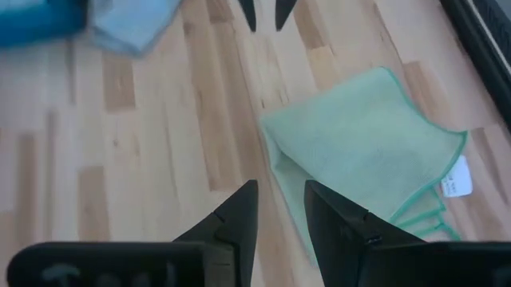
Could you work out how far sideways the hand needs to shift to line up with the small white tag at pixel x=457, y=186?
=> right 243 mm
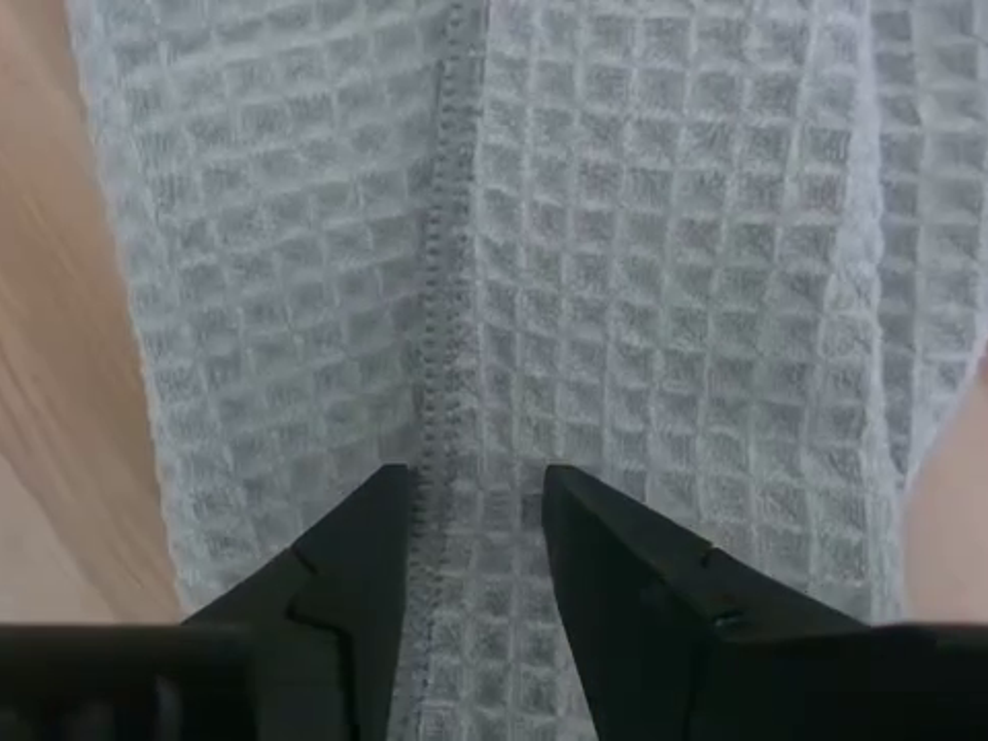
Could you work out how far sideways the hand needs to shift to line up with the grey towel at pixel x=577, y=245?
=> right 16 mm
